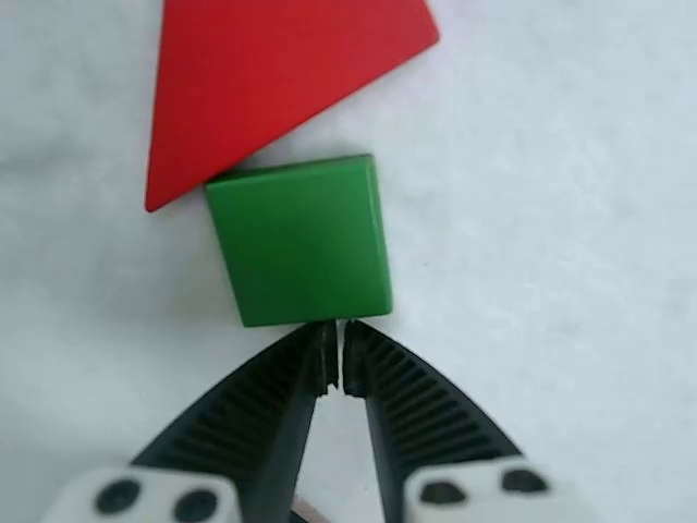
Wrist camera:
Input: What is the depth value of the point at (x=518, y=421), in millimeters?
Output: 134 millimeters
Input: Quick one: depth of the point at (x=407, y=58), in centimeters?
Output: 9.1 centimeters
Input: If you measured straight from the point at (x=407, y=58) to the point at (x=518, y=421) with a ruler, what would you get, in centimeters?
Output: 9.8 centimeters
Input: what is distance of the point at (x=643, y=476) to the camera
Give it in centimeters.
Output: 14.1 centimeters
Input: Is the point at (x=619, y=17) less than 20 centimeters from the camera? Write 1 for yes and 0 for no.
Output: 1
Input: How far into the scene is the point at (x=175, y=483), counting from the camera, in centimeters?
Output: 7.2 centimeters
